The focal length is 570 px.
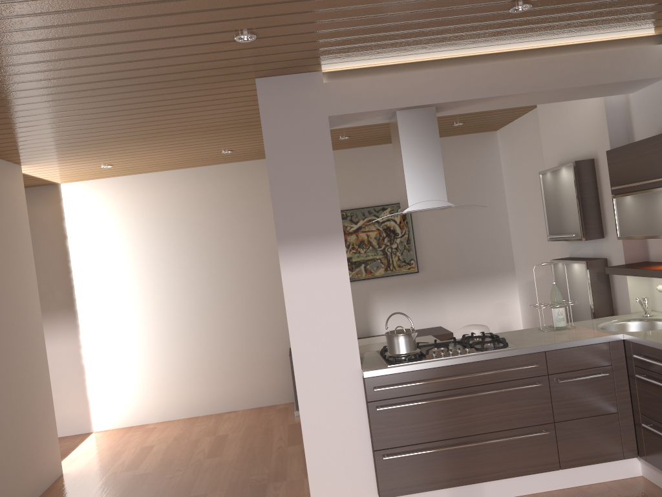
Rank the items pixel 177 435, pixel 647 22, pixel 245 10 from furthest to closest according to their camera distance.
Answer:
pixel 177 435 → pixel 647 22 → pixel 245 10

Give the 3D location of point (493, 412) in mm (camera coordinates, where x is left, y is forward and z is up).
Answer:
(-965, 3403, -973)

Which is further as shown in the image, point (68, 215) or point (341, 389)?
point (68, 215)

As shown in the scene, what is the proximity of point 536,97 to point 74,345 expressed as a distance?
17.1ft

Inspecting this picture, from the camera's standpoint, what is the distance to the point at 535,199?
5.73m

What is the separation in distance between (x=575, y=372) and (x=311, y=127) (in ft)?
7.08

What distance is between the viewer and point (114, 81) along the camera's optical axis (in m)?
3.11

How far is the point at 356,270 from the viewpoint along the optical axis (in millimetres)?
6368

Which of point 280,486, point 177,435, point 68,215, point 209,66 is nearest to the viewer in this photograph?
point 209,66

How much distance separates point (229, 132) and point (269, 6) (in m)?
2.40

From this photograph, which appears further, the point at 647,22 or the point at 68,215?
the point at 68,215

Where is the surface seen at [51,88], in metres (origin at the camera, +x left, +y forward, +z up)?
(1.51, 3.09, 0.86)

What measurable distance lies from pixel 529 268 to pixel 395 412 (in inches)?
131

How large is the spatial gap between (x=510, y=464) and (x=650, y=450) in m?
0.80

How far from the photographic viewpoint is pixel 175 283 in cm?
625

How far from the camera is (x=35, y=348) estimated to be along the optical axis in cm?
479

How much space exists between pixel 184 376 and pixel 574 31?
498cm

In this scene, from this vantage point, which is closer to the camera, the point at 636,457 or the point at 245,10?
the point at 245,10

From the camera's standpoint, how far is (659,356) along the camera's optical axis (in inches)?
123

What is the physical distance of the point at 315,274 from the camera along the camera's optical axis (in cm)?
341

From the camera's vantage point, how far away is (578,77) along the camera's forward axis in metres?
3.52

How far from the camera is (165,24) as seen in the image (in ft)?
8.11

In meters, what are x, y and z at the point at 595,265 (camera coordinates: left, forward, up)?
(-1.97, 4.28, -0.12)
